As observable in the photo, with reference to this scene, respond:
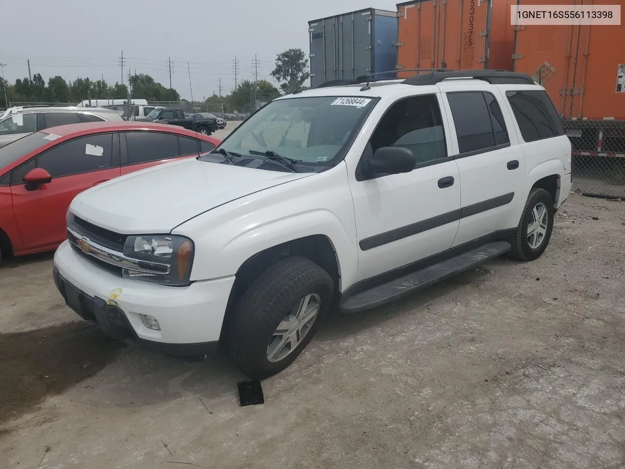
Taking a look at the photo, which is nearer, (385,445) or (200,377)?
(385,445)

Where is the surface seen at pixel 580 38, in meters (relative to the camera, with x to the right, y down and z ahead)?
(4.76, -3.49, 9.18)

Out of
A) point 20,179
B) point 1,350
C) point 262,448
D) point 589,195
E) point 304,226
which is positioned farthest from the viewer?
point 589,195

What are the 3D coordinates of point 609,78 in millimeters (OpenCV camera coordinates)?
(5167, -2709, 8992)

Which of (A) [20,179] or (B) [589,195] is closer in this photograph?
(A) [20,179]

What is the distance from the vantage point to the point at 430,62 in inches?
473

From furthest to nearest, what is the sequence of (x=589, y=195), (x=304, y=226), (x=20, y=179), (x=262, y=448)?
(x=589, y=195)
(x=20, y=179)
(x=304, y=226)
(x=262, y=448)

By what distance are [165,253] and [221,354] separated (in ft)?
3.33

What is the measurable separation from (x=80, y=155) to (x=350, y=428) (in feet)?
14.5

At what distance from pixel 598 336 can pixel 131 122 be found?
5.53 meters

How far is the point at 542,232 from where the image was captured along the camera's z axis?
5.48 m

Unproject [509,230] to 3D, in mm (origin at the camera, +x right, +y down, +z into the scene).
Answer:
(1901, -40, 4992)

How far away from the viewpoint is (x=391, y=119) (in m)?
3.80

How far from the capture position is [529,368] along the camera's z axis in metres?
3.40

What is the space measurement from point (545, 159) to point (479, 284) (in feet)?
4.81

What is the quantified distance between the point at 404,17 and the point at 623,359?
1065 centimetres

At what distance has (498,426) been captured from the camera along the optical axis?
9.22 feet

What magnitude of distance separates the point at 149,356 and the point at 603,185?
9046 millimetres

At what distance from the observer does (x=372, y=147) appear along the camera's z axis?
3.64 metres

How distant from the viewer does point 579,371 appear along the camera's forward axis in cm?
338

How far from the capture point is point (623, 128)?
29.4 ft

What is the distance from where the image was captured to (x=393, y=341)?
12.4 feet
